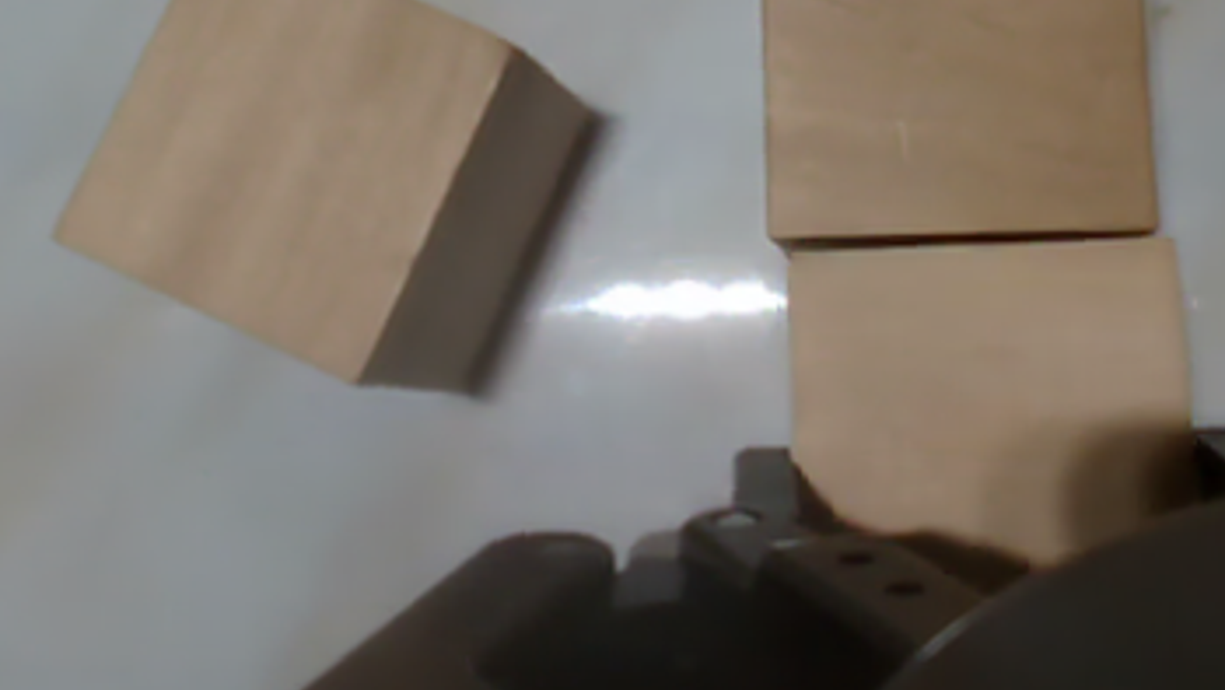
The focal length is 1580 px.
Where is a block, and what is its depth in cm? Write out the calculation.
Pixel: (337, 141)
Edges: (137, 73), (523, 257)
Size in pixels = sqrt((523 - 137)^2 + (257 - 73)^2) = 428 px
Real size: about 6.3 cm
Distance from the camera = focal length * real size / size in pixels = 1580 * 6.3 / 428 = 23.3 cm
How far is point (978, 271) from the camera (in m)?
0.200
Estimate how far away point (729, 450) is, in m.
0.249
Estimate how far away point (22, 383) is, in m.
0.262
